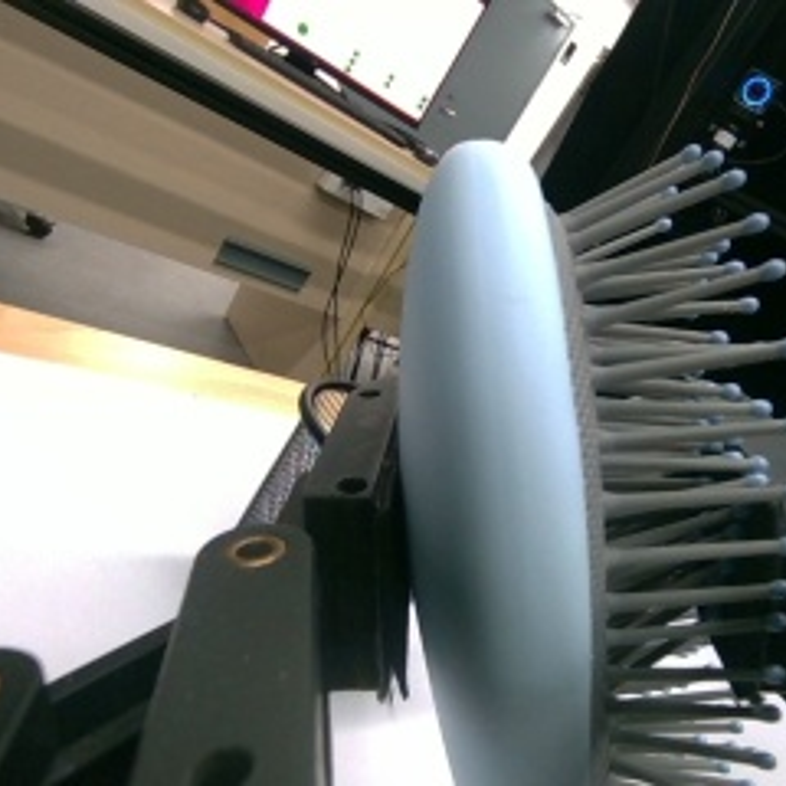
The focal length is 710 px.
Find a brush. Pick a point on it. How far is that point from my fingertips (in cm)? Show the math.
Where the fingertips would meet: at (533, 439), depth ~ 11.4 cm
Brush: at (591, 489), depth ~ 7.4 cm
Ahead = object depth - fingertip depth = 7.4 - 11.4 = -4.0 cm
Right of the fingertips ~ 0.3 cm
Down from the fingertips ~ 0.3 cm
Straight-line distance = sqrt(ahead**2 + right**2 + down**2) = sqrt((-4.0)**2 + 0.3**2 + 0.3**2) = 4.0 cm
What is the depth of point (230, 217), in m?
1.46
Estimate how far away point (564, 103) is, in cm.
518.1
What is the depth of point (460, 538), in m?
0.07
